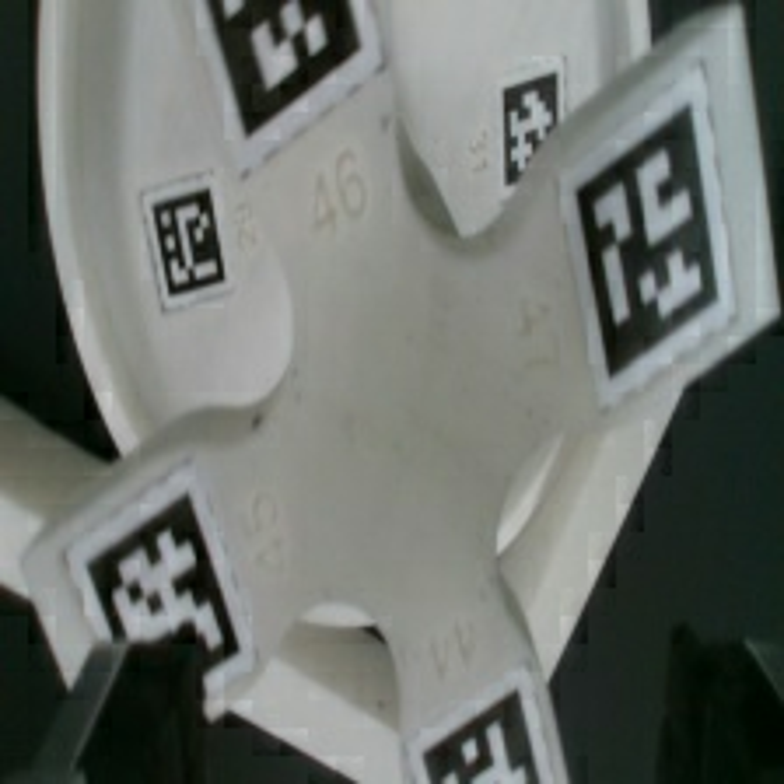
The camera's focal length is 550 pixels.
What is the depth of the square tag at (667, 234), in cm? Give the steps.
True span ~ 2.6 cm
Opposite edges: (570, 251), (722, 226)
Span in the image = sqrt((722 - 570)**2 + (251 - 226)**2) = 154 px
Depth = focal length * true span / span in the image = 550 * 2.6 / 154 = 9.3 cm
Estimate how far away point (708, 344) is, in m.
0.096
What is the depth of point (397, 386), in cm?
9.4
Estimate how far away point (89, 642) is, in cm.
9.8
